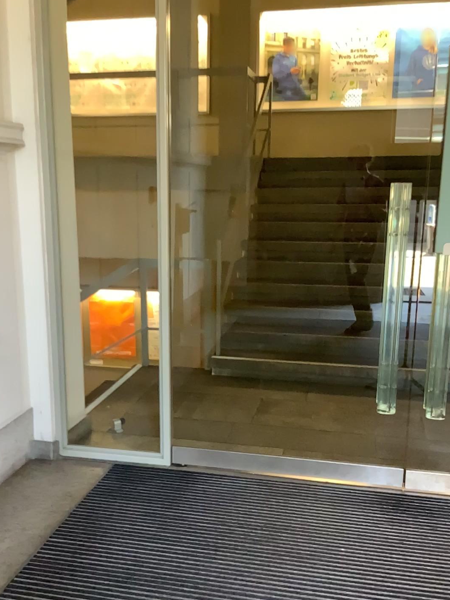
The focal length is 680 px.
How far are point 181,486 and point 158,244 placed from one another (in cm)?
125

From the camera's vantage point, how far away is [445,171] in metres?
1.38

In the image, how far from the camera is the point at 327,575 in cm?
270

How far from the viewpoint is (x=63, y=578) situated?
2606mm

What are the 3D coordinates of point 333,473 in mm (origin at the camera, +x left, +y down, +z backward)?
(-569, 909, -3565)

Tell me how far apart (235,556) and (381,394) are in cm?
115

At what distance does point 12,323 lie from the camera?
3594 mm

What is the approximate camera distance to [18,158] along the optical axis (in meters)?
3.55

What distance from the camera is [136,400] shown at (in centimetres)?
485

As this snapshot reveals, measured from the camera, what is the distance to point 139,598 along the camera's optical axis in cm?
251

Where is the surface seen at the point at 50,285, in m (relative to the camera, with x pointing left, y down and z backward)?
(0.96, -0.08, -3.72)

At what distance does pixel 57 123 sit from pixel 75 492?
1954 millimetres

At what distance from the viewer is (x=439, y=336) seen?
10.9ft

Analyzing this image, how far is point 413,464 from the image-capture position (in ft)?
12.1

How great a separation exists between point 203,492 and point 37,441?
1036 millimetres

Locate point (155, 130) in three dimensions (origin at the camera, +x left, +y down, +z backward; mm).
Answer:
(345, -842, -3416)

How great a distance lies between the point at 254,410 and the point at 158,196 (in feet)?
6.12
